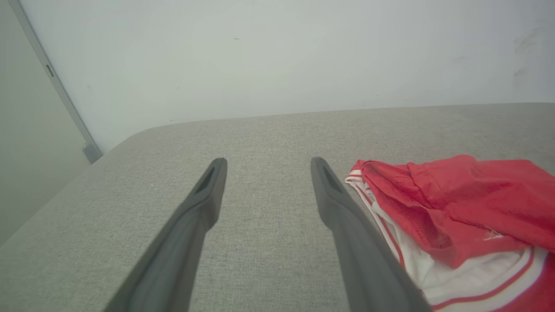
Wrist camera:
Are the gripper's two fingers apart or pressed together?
Apart
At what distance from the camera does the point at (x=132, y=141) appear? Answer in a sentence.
It's roughly 18.6 inches from the lens.
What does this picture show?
Two dark gripper fingers reach over a grey surface, with a crumpled red and white piece of fabric on the right and a pale wall behind.
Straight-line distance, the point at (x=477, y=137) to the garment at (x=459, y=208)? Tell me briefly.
Best guess: 8.1 inches.
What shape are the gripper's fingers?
They are long and tapered, narrowing towards their tips.
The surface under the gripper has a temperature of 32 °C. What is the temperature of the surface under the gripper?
The surface is at 32 °C.
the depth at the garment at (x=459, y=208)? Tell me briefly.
Approximately 8.0 inches.
